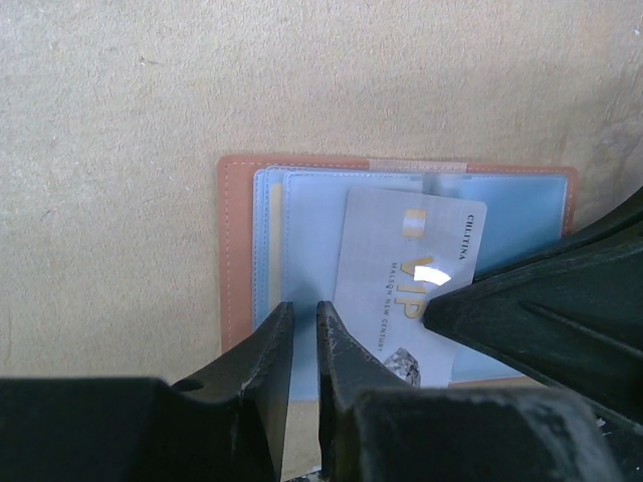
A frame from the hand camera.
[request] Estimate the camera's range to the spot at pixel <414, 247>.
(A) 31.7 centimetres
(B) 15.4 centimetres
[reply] (B) 15.4 centimetres
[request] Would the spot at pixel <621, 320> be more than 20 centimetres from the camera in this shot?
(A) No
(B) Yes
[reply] (A) No
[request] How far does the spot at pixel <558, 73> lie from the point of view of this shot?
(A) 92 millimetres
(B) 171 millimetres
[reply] (B) 171 millimetres
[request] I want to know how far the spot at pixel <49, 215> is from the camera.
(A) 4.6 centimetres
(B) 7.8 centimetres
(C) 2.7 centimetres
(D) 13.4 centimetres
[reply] (D) 13.4 centimetres
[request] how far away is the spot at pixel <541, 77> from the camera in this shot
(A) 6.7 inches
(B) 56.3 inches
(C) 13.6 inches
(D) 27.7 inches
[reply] (A) 6.7 inches
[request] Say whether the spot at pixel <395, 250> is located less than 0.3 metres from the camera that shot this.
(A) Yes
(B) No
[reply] (A) Yes
